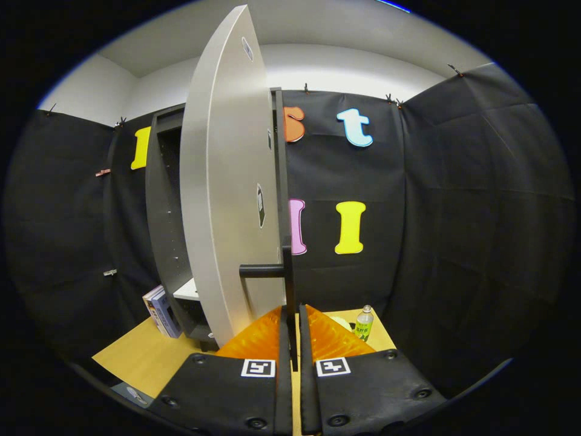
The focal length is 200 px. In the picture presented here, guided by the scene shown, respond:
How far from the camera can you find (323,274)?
1011mm

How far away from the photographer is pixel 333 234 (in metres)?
0.989

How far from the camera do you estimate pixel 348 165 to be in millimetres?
949

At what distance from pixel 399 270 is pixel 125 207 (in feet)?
5.469

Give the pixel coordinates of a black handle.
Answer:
[269,270]

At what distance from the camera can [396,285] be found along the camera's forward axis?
3.319 feet

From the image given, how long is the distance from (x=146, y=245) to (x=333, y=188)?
3.525ft

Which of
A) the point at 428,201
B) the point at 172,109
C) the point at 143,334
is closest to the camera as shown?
the point at 172,109

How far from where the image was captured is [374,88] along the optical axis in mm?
910

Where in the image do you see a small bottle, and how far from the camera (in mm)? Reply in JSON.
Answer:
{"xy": [364, 322], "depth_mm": 549}

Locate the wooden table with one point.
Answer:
(141, 358)

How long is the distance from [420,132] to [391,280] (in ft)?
3.240

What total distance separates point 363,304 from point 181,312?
0.994m

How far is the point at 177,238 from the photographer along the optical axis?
0.566m

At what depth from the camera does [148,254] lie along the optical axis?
35.25 inches

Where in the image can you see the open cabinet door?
(227, 181)

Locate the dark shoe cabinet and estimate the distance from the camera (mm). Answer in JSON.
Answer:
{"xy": [166, 211], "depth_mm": 514}

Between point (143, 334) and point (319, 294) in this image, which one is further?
point (319, 294)

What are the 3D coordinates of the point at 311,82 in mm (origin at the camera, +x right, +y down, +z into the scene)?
(121, -929, 907)

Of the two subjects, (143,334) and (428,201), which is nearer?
(143,334)

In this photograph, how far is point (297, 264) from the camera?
3.264 feet

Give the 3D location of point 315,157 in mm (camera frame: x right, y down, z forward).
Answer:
(124, -344, 940)
